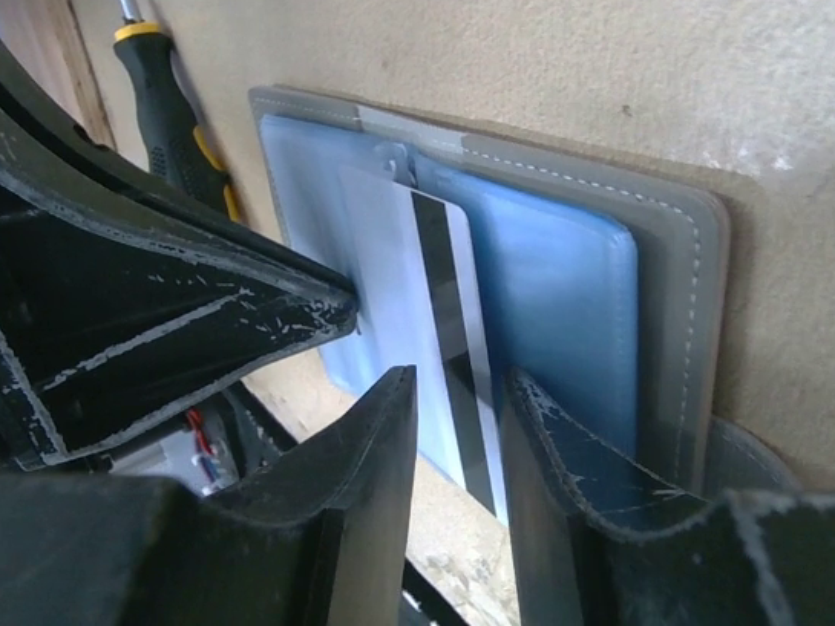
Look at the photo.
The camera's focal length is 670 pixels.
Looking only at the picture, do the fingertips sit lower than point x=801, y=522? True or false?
False.
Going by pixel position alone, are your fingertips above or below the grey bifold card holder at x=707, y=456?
The fingertips appear above the grey bifold card holder at x=707, y=456 in the frame.
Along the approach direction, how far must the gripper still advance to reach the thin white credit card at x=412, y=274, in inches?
That'd be 1.0 inches.
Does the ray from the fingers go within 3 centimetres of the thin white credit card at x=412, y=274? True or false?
true
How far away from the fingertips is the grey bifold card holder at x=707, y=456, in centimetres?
I'd put it at 5.5 centimetres.
